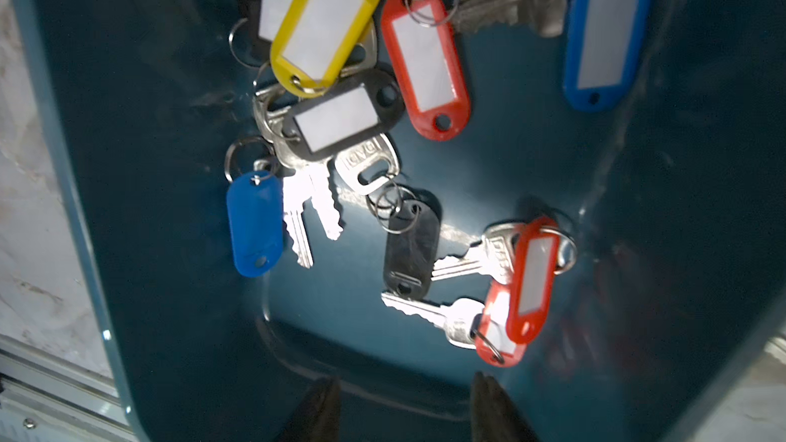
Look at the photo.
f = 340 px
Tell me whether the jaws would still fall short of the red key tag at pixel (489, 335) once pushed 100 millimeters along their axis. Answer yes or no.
no
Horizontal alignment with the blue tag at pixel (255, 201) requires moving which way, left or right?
left
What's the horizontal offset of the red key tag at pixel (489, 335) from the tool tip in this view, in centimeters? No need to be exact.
right by 4
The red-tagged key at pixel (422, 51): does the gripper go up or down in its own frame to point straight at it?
up
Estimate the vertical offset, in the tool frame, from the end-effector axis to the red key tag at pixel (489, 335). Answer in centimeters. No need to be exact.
down by 3
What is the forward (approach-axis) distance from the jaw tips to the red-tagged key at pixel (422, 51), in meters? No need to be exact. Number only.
0.06
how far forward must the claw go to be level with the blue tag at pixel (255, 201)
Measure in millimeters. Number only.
60
